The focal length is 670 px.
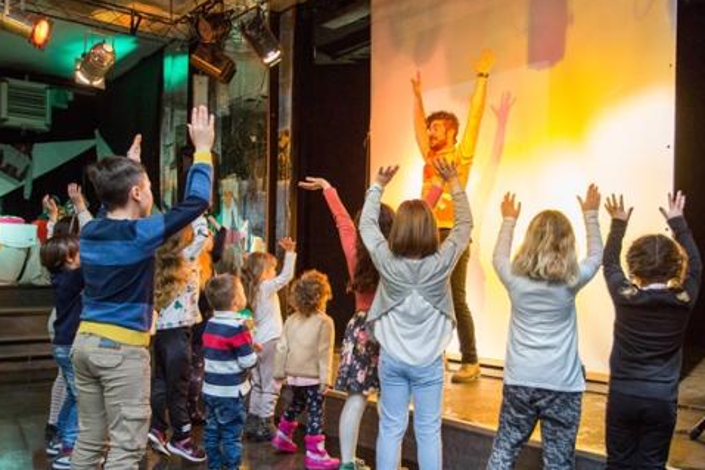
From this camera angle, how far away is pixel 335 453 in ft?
13.1

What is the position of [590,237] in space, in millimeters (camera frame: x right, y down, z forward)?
(982, 12, 2712)

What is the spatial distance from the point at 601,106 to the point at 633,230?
35.7 inches

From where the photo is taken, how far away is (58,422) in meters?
4.16

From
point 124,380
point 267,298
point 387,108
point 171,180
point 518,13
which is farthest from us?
point 171,180

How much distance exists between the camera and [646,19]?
4.29 metres

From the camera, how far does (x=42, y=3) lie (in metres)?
7.93

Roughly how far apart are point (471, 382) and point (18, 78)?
387 inches

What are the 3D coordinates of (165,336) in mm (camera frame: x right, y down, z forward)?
(-1081, 595, 3973)

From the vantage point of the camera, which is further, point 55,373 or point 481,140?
point 55,373

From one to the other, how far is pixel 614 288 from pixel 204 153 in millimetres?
1611

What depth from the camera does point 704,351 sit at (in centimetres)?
442

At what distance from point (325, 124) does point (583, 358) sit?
392 cm

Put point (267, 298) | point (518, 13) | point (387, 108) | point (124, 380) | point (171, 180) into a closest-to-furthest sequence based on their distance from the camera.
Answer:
1. point (124, 380)
2. point (267, 298)
3. point (518, 13)
4. point (387, 108)
5. point (171, 180)

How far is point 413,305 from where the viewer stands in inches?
112

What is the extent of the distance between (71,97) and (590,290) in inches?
400

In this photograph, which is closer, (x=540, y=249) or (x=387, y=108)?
(x=540, y=249)

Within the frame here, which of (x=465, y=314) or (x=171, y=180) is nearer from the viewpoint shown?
(x=465, y=314)

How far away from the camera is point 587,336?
4491mm

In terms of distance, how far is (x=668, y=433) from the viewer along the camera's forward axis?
2.37 meters

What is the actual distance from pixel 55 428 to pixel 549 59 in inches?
167

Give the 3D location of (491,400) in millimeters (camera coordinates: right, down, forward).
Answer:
(827, 979, 3894)

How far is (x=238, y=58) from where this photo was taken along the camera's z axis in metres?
7.87
